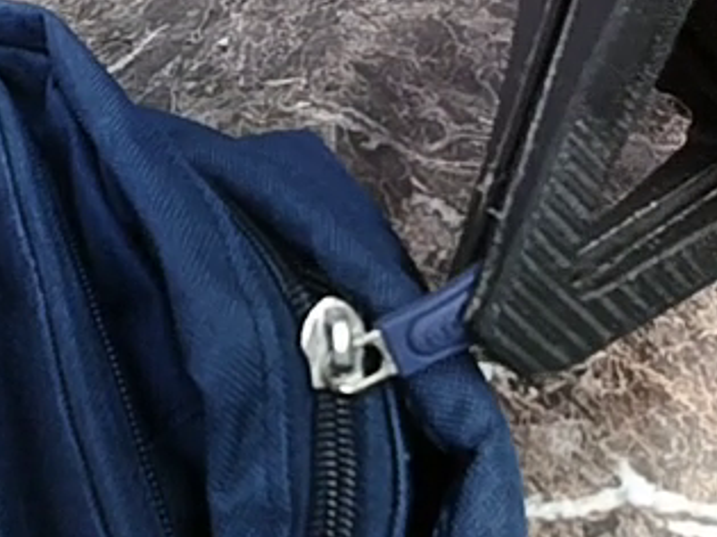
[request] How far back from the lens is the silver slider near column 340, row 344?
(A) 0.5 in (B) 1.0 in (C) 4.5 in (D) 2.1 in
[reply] C
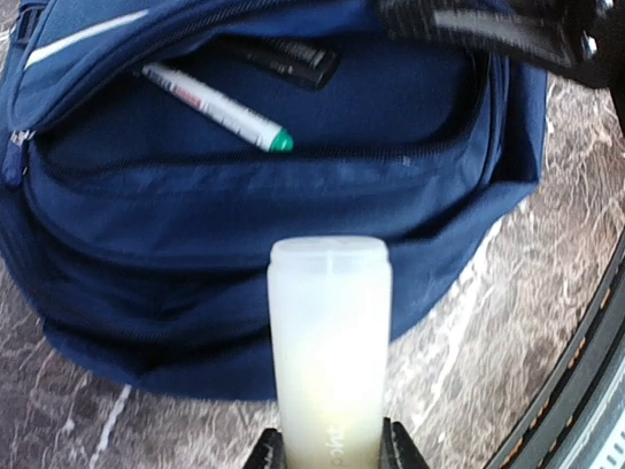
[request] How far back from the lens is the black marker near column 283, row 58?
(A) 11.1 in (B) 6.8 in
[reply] B
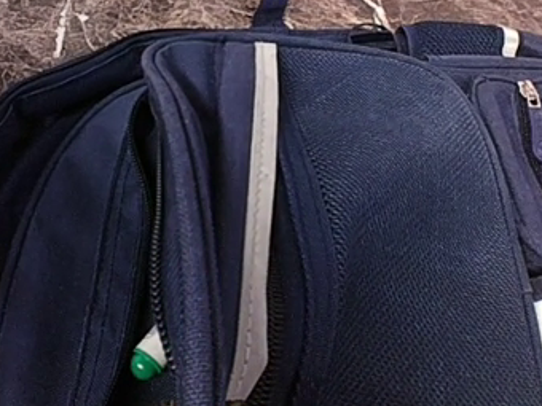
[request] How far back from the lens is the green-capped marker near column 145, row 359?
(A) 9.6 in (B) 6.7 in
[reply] B
